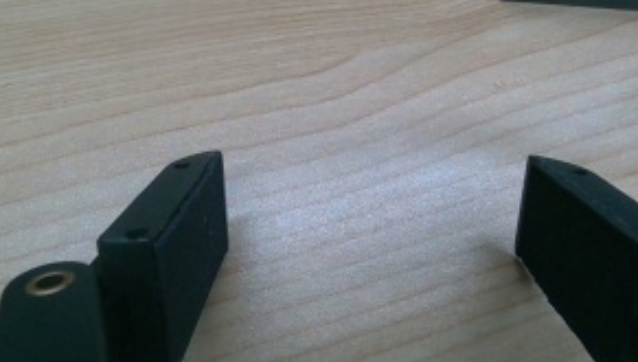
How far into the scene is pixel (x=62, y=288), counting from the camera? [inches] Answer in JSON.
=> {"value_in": 2.5}
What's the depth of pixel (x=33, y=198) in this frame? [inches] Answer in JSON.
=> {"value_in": 4.5}
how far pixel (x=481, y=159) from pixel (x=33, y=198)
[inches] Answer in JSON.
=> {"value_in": 4.4}
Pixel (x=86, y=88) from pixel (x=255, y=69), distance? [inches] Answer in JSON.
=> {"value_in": 1.8}
